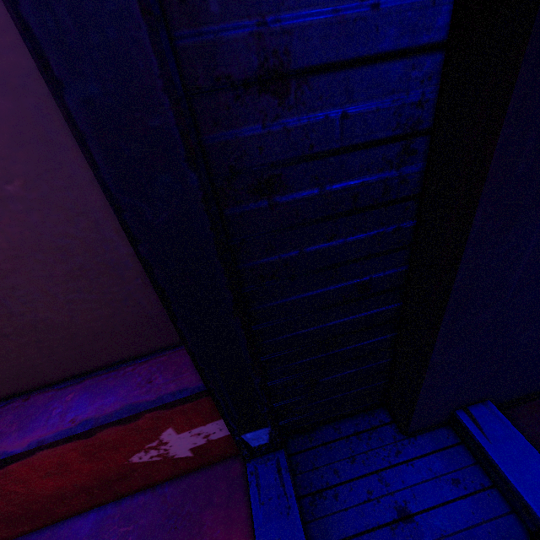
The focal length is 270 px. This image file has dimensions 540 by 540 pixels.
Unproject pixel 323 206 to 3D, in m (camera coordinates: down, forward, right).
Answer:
(-0.36, 1.54, 0.31)

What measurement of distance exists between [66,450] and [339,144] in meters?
2.96

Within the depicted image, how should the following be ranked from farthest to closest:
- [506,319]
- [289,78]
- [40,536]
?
[40,536]
[506,319]
[289,78]

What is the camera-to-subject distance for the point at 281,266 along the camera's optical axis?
1704 millimetres

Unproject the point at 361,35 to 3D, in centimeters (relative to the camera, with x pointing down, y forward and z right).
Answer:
(-100, 115, 39)

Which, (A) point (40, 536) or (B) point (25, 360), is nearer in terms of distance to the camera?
(B) point (25, 360)

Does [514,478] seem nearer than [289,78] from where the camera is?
No

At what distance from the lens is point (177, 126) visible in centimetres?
100

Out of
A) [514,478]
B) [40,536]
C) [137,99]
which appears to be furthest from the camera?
[40,536]

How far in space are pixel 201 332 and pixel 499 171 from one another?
5.60ft

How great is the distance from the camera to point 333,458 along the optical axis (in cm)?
272

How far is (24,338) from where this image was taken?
217 centimetres

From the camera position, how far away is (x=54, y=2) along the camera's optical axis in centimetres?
77

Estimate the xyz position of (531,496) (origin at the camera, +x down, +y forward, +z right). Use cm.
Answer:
(177, 211, 204)

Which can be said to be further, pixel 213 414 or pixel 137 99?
pixel 213 414

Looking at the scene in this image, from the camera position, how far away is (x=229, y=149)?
1275mm

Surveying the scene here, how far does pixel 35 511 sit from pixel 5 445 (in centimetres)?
97

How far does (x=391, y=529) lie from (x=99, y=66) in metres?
3.51

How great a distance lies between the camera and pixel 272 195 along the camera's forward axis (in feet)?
4.73

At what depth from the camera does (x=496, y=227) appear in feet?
4.69

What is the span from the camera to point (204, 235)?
1255 mm

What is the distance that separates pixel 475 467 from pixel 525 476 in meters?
0.37

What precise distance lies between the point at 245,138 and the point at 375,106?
2.13 feet
